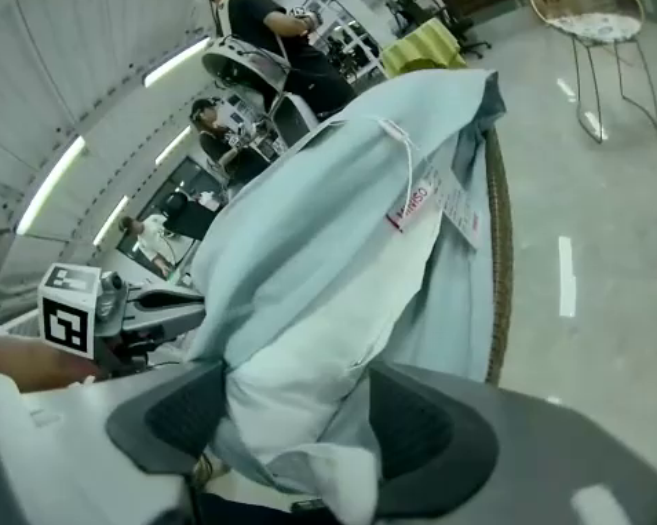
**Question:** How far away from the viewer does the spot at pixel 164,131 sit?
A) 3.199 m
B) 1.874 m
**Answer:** A)

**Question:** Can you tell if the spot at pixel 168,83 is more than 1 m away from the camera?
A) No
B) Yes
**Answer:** B)

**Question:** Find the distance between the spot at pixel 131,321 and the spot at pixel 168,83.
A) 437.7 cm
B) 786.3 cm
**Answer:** A)

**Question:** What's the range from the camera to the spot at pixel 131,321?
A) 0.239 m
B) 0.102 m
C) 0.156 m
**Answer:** C)

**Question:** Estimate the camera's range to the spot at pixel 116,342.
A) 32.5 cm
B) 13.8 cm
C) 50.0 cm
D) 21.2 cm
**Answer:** B)

